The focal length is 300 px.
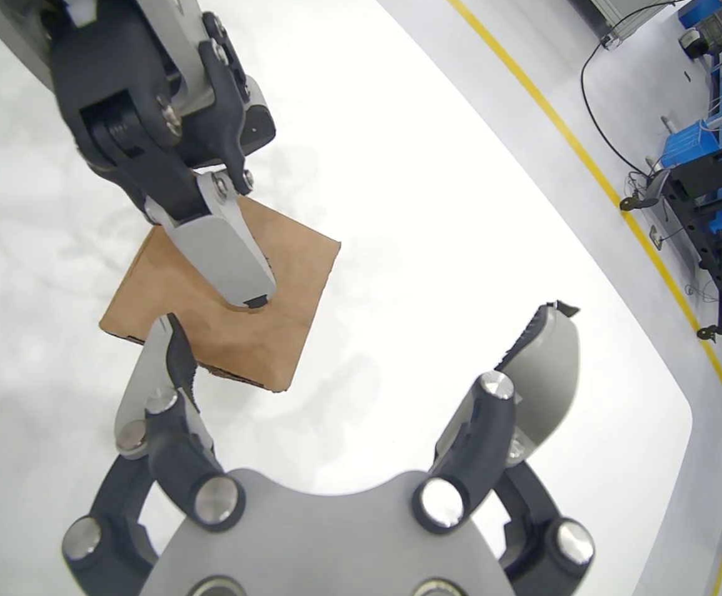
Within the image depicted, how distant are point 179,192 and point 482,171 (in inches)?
12.55

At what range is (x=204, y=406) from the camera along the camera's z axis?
0.19m

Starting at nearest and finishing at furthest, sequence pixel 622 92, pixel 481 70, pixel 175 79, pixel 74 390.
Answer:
pixel 175 79 < pixel 74 390 < pixel 481 70 < pixel 622 92

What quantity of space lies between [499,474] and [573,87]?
245.4cm

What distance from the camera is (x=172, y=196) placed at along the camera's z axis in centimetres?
7.4

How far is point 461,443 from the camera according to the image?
72 millimetres

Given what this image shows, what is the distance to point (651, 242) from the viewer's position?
174.9cm

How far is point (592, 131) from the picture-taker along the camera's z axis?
1.74 m

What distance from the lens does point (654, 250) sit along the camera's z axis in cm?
175.1

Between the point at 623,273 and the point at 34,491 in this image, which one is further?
the point at 623,273

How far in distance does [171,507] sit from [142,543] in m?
0.15

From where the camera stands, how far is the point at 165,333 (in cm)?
9.5

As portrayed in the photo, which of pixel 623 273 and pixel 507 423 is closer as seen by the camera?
pixel 507 423

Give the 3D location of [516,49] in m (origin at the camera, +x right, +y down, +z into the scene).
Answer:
(0.845, -1.344, 1.598)

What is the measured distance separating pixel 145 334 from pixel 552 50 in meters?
2.55

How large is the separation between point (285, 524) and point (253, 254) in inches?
3.09

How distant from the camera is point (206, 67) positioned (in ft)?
0.24

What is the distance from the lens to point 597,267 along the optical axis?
1.224ft

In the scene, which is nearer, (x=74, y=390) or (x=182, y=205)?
(x=182, y=205)

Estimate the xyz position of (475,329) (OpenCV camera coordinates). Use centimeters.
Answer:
(10.4, 3.1, 28.8)

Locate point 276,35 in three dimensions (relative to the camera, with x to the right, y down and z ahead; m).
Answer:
(-0.076, -0.234, 0.252)

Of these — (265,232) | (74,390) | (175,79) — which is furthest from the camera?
(74,390)

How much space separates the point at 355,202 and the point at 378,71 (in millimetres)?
146
